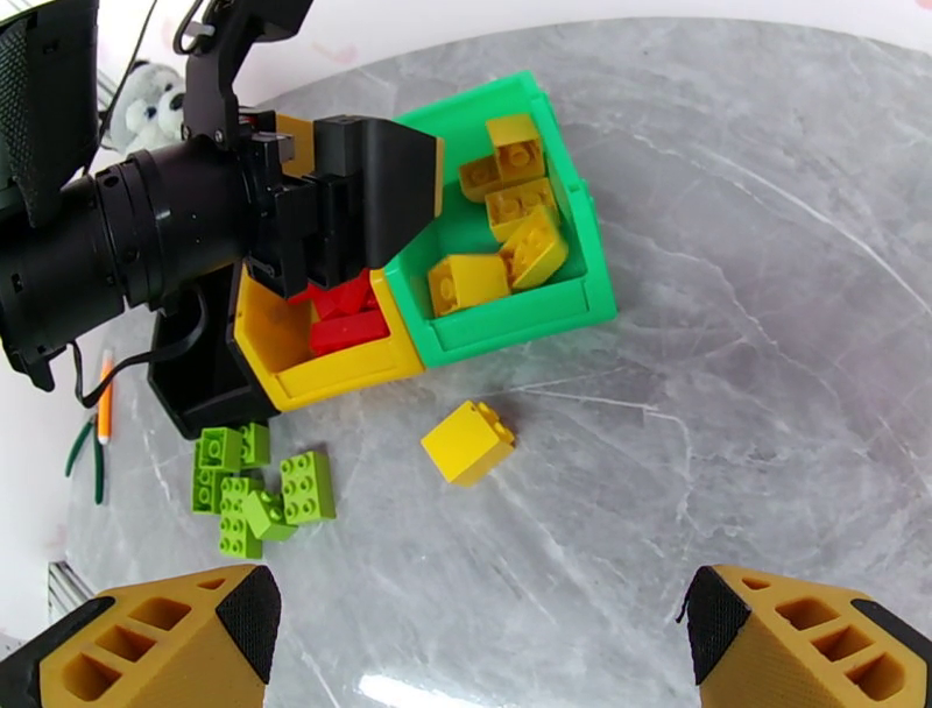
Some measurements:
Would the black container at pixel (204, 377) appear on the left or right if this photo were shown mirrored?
Right

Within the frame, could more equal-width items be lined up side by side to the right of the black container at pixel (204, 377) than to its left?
Yes

